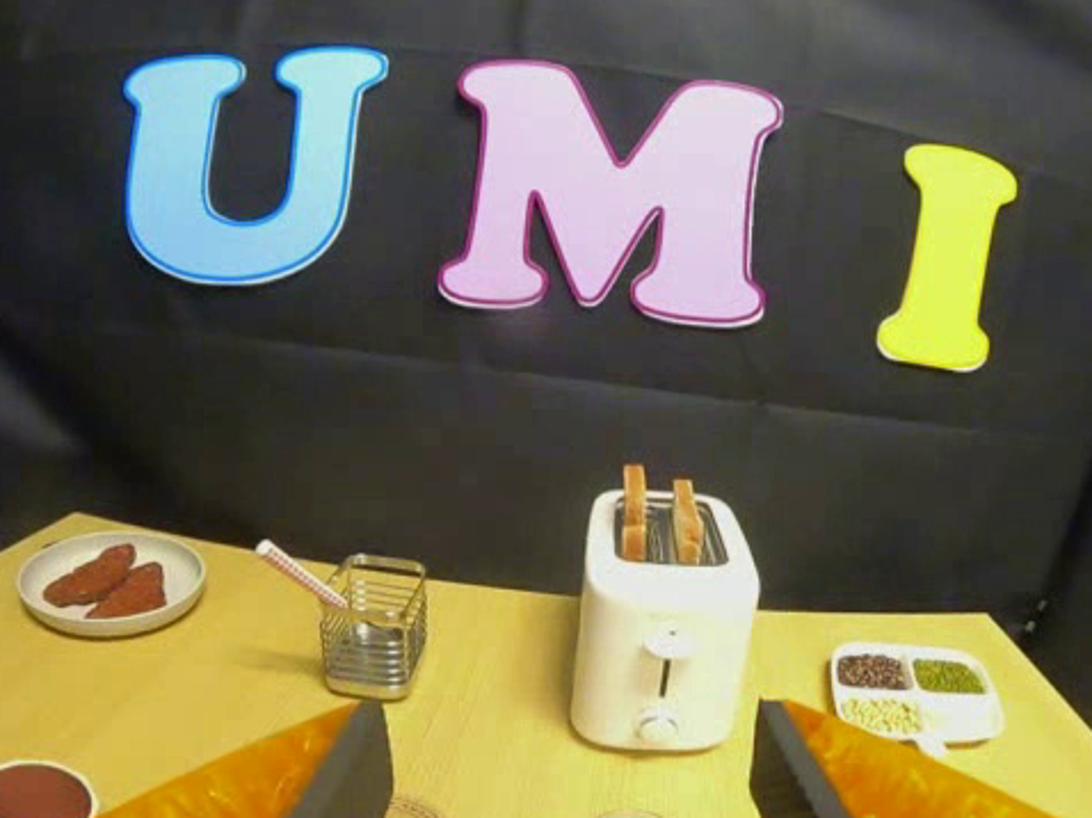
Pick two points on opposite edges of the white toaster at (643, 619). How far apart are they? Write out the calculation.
Real size ≈ 11.5 cm
Edge pixels: (581, 614), (749, 629)
Apparent size = √((749 − 581)² + (629 − 614)²) = 169 px
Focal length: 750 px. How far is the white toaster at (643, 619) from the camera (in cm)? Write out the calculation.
Distance from the camera = focal length × real size / apparent size = 750 × 11.5 / 169 = 51.0 cm
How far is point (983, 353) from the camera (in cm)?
81.5
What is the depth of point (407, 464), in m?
0.80
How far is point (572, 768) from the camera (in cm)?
48.7
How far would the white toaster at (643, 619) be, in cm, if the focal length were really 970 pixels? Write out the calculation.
Distance from the camera = focal length × real size / apparent size = 970 × 11.5 / 169 = 66.0 cm
